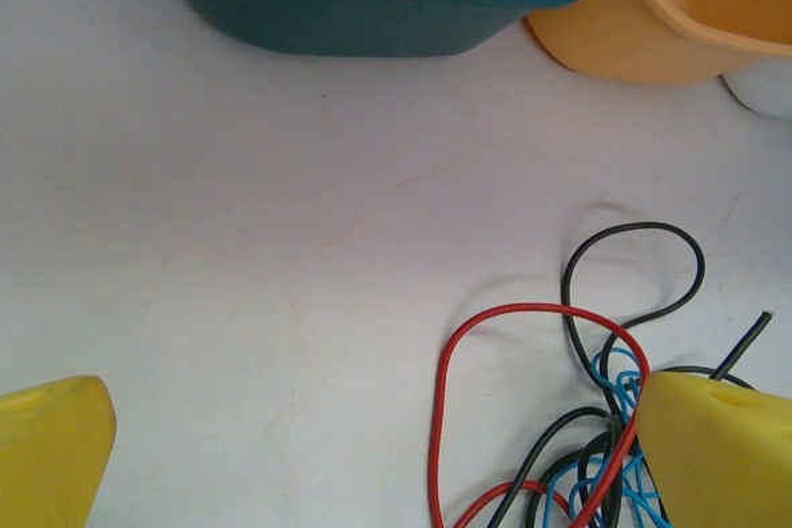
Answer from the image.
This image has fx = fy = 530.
Suppose you trimmed away the left half of the picture. Would most of the orange bin at (660, 3) remain?
yes
Would turning the camera to the left make the orange bin at (660, 3) drift toward the edge of the frame?
yes
